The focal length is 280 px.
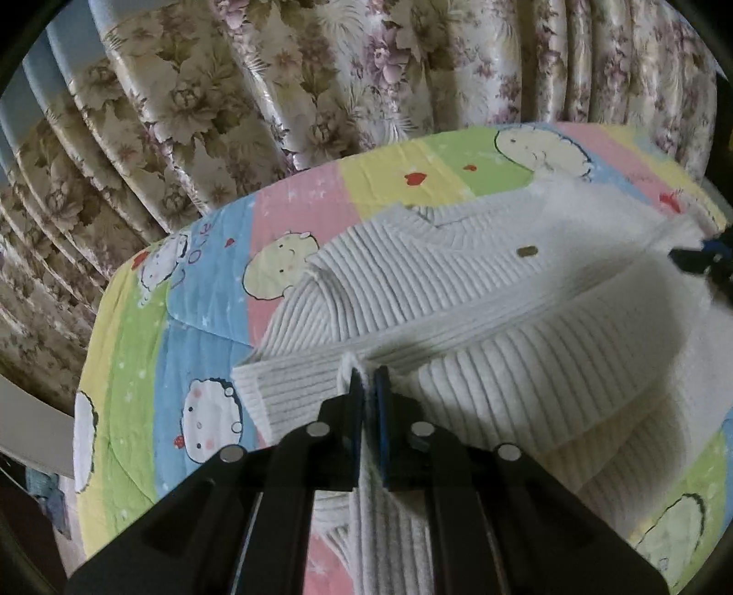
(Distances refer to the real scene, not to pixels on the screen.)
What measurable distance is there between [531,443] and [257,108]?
2.028 ft

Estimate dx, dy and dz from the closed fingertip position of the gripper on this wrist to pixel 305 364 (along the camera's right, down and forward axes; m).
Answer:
(-0.034, 0.001, 0.023)

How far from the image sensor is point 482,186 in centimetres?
24.5

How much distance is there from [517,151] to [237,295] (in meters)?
0.352

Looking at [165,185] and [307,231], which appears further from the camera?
[165,185]

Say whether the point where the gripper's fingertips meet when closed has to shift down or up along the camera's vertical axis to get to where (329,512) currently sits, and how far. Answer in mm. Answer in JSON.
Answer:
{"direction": "down", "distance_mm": 63}

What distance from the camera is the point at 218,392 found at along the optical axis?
7.24 inches

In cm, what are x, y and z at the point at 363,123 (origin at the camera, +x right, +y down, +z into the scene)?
(-0.5, -37.1, 50.8)

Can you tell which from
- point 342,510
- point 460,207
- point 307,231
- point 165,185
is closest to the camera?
point 342,510

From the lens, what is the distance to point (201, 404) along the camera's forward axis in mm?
180

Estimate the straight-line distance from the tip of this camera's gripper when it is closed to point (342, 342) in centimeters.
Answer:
3.9

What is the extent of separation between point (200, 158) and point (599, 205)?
0.598 metres

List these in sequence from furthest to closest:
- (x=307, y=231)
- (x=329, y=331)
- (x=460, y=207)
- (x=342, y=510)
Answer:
(x=307, y=231), (x=460, y=207), (x=329, y=331), (x=342, y=510)

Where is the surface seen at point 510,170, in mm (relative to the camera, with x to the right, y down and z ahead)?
(156, -141, 254)

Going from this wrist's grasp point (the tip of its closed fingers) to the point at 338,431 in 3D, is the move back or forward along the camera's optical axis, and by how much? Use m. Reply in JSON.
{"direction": "back", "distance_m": 0.050}

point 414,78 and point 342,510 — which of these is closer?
point 342,510

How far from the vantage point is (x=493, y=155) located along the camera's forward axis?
27.5 cm

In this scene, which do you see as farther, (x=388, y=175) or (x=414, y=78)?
(x=414, y=78)

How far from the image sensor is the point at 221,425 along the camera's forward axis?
6.63 inches

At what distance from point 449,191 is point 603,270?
0.524 feet

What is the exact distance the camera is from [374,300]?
0.185 metres

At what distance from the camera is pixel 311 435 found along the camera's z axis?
2.95 inches

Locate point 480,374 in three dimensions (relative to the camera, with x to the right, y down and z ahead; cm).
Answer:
(5.4, 3.5, 12.4)

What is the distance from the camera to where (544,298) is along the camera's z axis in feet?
0.505

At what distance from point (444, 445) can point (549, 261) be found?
16.9cm

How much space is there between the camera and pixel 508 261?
0.185 meters

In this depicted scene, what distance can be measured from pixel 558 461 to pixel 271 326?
0.193 metres
